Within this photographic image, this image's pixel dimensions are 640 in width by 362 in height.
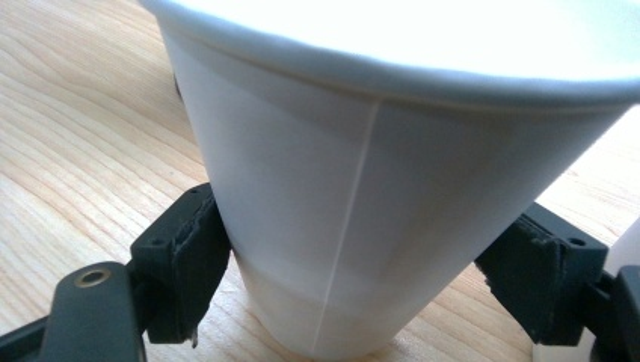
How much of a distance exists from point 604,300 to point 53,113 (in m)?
0.259

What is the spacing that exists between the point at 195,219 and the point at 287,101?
48mm

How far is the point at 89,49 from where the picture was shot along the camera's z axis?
0.262m

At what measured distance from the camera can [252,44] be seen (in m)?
0.033

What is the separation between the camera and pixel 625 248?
0.316 ft

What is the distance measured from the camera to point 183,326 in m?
0.067

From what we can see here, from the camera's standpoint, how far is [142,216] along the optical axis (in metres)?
0.150

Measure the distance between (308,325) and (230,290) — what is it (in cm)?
6.0

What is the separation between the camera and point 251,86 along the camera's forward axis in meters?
0.037

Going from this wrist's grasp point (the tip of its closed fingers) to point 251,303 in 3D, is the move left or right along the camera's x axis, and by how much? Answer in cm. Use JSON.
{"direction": "left", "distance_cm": 3.5}

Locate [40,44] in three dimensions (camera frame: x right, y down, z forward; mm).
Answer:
(-219, -107, 255)

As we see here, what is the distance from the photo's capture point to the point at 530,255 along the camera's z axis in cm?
7.0

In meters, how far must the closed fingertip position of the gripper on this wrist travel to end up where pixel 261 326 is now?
0.057

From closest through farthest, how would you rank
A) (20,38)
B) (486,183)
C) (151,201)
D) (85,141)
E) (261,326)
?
(486,183) < (261,326) < (151,201) < (85,141) < (20,38)

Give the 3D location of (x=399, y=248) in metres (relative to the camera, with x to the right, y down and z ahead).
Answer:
(0.012, 0.010, 0.051)

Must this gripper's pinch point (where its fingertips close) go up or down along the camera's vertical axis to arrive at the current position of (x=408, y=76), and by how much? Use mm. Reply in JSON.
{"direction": "up", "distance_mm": 16}

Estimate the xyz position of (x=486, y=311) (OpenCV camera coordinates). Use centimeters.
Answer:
(7.2, 5.7, 14.1)

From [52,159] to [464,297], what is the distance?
0.697 feet

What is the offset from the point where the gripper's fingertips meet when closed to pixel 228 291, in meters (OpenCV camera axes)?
(-0.045, 0.038, 0.017)

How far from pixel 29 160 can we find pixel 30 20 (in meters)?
0.205

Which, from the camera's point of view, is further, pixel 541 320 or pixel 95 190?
pixel 95 190

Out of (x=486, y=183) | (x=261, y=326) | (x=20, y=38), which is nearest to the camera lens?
(x=486, y=183)

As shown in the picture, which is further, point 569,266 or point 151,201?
point 151,201

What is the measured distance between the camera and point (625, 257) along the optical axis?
0.313ft

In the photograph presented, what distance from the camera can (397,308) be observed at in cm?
7.2

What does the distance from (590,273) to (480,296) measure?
0.296 feet

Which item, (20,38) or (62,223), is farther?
(20,38)
